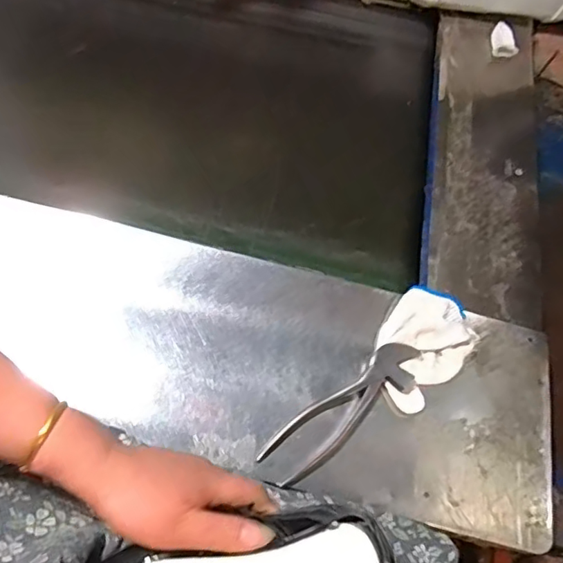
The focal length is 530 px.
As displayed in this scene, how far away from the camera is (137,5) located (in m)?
0.738

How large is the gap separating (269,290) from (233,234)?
0.313 ft

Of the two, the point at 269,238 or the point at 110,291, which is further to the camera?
the point at 269,238

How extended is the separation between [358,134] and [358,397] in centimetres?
35.7

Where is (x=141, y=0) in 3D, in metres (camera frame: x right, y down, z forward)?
(-0.203, -0.401, 0.741)

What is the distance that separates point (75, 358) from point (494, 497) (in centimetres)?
42.2

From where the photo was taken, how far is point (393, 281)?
2.058 feet

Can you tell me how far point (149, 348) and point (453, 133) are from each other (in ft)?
1.561

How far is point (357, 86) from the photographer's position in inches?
29.54

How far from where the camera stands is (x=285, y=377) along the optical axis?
536 millimetres

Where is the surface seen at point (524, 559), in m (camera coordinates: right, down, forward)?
(0.394, 0.467, 0.947)

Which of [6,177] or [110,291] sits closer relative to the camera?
[110,291]

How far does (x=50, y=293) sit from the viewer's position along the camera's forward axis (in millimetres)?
509

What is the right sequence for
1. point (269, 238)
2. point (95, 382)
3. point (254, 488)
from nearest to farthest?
1. point (254, 488)
2. point (95, 382)
3. point (269, 238)

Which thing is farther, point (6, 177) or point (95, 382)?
point (6, 177)

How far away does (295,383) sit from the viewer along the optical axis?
1.756 ft

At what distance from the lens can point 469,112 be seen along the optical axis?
75.0 cm

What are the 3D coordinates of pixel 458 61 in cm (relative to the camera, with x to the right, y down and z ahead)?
(23.4, -30.1, 79.1)

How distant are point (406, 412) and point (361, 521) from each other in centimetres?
19.8

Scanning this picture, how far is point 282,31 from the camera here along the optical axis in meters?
0.776

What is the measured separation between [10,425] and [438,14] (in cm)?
80.7

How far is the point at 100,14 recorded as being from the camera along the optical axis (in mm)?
734

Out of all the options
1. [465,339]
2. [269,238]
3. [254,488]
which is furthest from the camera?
[269,238]
